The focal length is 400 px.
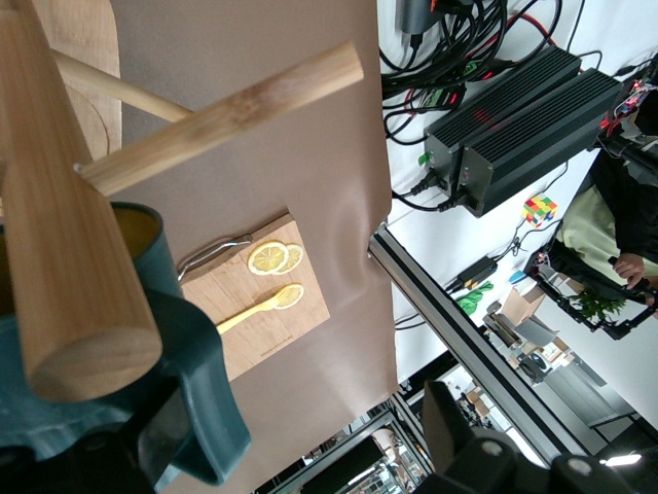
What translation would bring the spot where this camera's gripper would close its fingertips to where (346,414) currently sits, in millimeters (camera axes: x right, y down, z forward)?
(67, 564, 1367)

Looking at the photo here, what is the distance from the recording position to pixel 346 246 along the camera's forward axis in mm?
655

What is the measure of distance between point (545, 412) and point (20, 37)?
591 millimetres

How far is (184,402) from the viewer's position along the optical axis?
0.143 metres

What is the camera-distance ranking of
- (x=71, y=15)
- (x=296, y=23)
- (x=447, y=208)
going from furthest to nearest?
(x=447, y=208)
(x=296, y=23)
(x=71, y=15)

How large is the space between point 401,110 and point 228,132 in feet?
1.349

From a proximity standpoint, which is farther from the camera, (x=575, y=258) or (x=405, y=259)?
(x=575, y=258)

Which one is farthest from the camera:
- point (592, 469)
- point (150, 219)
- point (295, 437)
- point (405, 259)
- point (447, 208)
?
point (295, 437)

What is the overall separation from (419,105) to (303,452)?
1.482 metres

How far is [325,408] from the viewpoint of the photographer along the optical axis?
1306 mm

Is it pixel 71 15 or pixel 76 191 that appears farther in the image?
pixel 71 15

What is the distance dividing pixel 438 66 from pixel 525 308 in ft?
4.750

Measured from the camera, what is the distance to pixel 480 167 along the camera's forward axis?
1.770ft

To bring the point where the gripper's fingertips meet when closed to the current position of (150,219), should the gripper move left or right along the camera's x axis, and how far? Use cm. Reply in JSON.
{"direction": "left", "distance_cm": 5.8}

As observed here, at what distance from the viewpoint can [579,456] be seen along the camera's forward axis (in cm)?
9.8

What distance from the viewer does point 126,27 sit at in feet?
0.953

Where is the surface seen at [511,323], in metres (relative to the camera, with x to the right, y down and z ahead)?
(0.817, 0.329, 1.807)

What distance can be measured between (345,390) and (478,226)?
0.678 meters

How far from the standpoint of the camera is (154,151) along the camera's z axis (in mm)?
108

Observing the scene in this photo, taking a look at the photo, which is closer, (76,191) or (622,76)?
(76,191)

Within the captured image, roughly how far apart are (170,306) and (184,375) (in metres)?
0.025

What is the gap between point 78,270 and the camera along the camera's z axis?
0.300ft

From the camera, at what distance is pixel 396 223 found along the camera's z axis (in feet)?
2.408

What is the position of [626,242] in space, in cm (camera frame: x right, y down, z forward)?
(121.2, -3.7, 162.5)

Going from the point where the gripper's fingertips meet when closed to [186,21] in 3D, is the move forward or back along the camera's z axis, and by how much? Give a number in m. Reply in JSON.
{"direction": "forward", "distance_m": 0.145}

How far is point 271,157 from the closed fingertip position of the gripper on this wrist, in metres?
0.337

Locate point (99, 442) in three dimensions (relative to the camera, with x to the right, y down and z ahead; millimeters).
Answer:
(-62, 51, 105)
